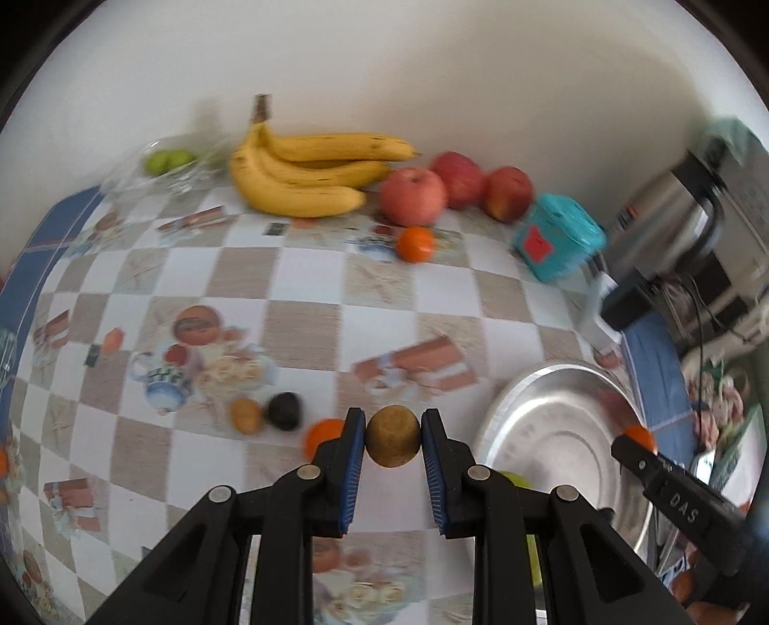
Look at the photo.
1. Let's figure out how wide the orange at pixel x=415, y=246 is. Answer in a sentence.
Measured across, the orange at pixel x=415, y=246 comes to 3.7 centimeters.
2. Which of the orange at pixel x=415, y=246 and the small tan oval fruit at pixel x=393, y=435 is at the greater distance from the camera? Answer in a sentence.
In this photo, of the orange at pixel x=415, y=246 and the small tan oval fruit at pixel x=393, y=435, the more distant one is the orange.
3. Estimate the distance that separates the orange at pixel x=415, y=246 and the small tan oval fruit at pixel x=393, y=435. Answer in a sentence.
In the real scene, the orange at pixel x=415, y=246 and the small tan oval fruit at pixel x=393, y=435 are separated by 20.3 centimeters, point to point.
